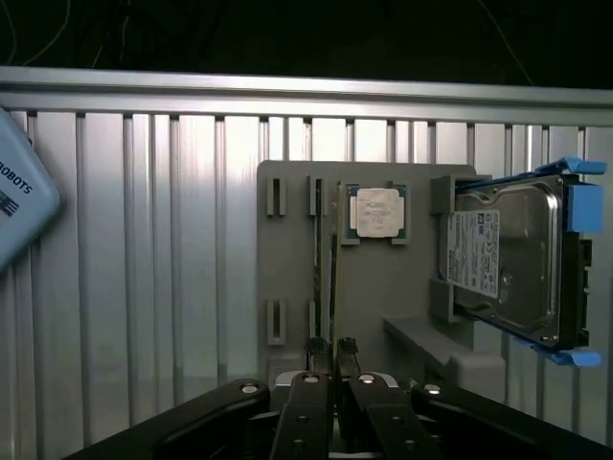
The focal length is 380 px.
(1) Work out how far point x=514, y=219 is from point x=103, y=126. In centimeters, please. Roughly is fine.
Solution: 33 cm.
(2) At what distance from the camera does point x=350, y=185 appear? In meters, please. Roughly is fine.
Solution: 0.33 m.
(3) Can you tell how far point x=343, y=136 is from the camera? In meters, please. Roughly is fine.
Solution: 0.34 m.
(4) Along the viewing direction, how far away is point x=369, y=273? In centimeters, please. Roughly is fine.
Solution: 34 cm.
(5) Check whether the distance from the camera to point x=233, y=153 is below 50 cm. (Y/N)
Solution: Y.
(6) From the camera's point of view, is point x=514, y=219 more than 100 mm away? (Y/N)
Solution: Y.
